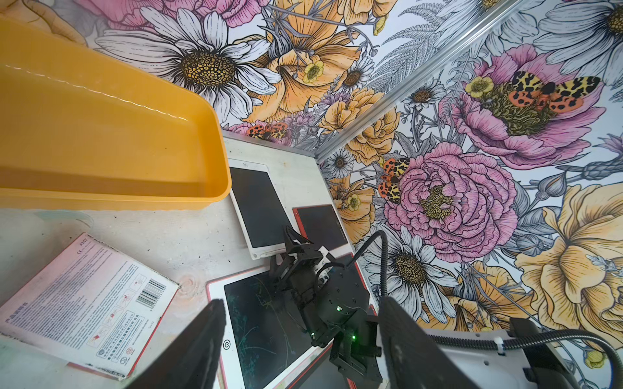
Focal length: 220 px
lens-to-pixel (428,359) distance - 62mm
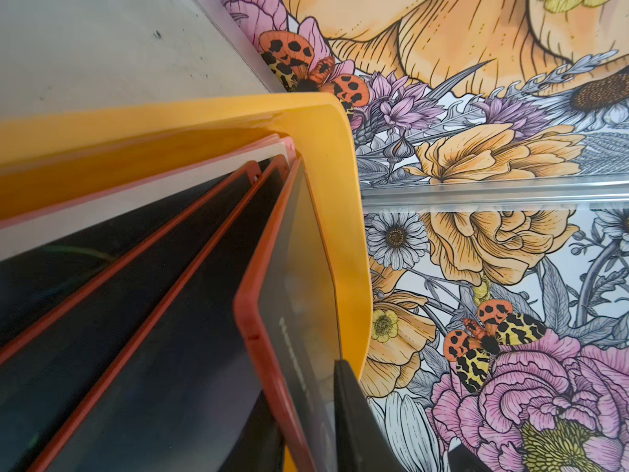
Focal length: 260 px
lens-to-pixel (357,220) distance - 271mm
